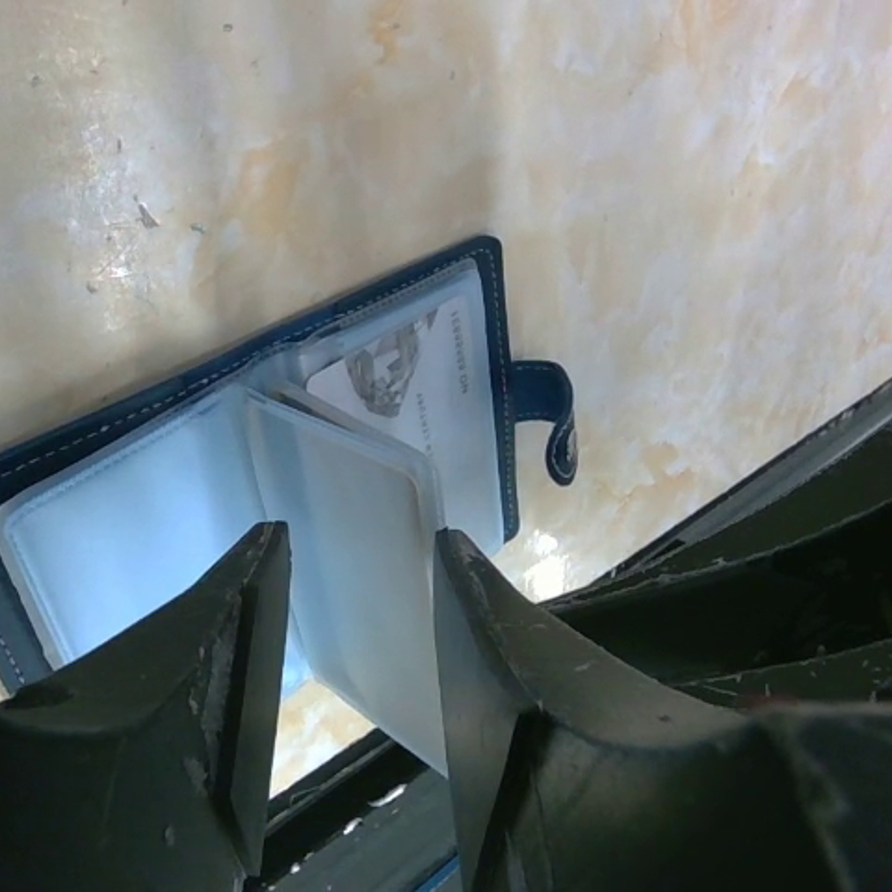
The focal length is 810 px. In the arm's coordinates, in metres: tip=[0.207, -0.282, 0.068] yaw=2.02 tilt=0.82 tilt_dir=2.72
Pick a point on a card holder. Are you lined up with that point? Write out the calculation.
Card holder: at (142, 474)
Spot straight below the gripper: (237, 478)
Offset right in the picture ≈ -0.020 m
Offset up in the picture ≈ 0.005 m
Picture right, in the arm's axes = (cos(yaw), sin(yaw)) = (cos(2.02), sin(2.02)) = (-0.434, 0.901)
Picture up, in the arm's axes = (-sin(yaw), cos(yaw)) = (-0.901, -0.434)
Move = offset right · picture right + offset up · picture up = -0.020 · (-0.434, 0.901) + 0.005 · (-0.901, -0.434) = (0.004, -0.020) m
New position = tip + move = (0.207, -0.282) + (0.004, -0.020) = (0.211, -0.302) m
Distance to move = √(0.004² + (-0.020)²) = 0.02040 m
Lined up (within 0.02 m)? 0.02040 ≥ 0.02, so no
